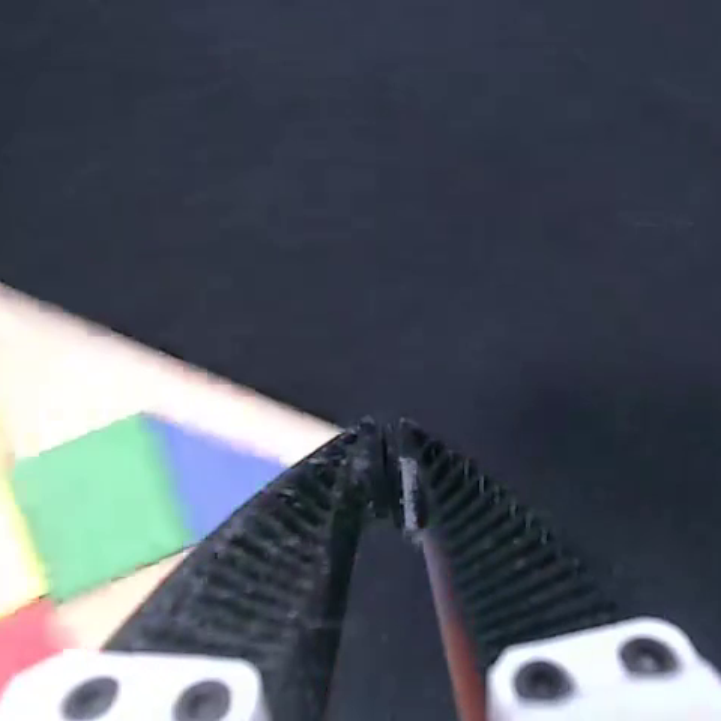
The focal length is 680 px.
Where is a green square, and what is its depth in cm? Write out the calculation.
Pixel: (93, 505)
Edge pixels: (72, 441), (126, 573)
Apparent size = √((126 - 72)² + (573 - 441)²) = 143 px
Real size ≈ 3.6 cm
Depth = focal length × real size / apparent size = 680 × 3.6 / 143 = 17.1 cm
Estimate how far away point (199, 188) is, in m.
0.179
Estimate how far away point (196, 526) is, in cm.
17.4
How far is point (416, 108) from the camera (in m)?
0.188
